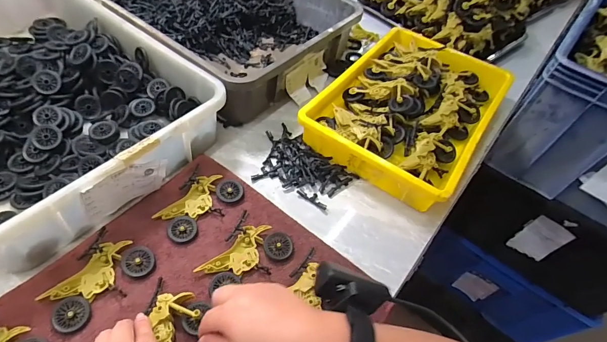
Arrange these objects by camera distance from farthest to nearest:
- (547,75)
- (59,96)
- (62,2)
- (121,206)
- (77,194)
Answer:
(62,2), (547,75), (59,96), (121,206), (77,194)

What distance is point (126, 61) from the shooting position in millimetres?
573

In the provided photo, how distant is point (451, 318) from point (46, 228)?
44.33 inches

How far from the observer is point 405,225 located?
51.0 centimetres

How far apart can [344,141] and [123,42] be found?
1.348ft

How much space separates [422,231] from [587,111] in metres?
0.33

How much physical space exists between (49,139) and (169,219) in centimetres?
21.0

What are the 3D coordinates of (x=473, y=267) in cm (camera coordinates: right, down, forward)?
(43.9, 25.1, 94.1)

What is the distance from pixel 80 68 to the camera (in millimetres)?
535

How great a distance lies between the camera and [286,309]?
30.0 centimetres

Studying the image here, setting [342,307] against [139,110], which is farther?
[139,110]

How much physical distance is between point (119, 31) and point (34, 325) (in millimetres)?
464

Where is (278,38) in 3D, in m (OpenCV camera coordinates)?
(-0.055, -0.278, 0.759)

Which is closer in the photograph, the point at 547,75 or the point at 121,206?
the point at 121,206

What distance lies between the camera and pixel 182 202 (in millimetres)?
464

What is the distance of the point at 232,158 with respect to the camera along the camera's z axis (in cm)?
54.3

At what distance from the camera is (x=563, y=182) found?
672 mm

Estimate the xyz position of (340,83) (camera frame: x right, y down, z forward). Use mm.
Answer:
(60, -148, 613)

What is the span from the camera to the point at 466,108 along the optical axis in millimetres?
620

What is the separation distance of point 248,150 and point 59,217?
0.28 metres

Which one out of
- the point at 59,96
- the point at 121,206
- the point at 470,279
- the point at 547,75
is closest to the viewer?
the point at 121,206

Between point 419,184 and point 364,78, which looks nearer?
point 419,184

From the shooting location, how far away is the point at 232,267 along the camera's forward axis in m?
0.42
